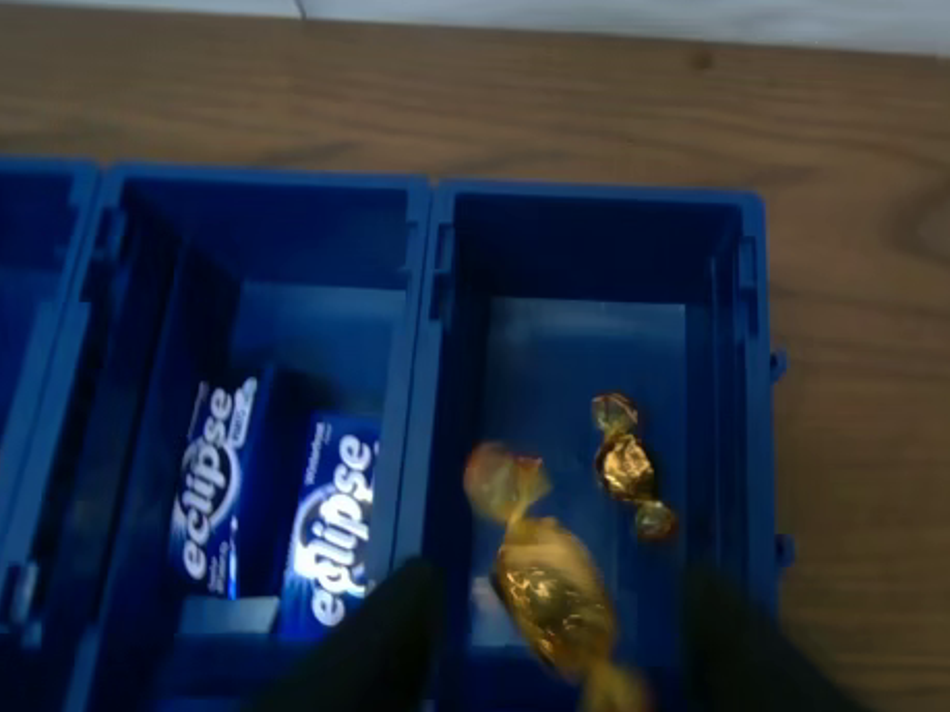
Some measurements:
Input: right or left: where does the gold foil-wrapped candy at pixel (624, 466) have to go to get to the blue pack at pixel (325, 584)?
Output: Left.
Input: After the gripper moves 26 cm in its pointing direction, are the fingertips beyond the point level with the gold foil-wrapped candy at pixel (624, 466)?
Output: Yes.
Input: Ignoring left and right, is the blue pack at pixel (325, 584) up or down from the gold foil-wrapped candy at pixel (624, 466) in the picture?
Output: Down.
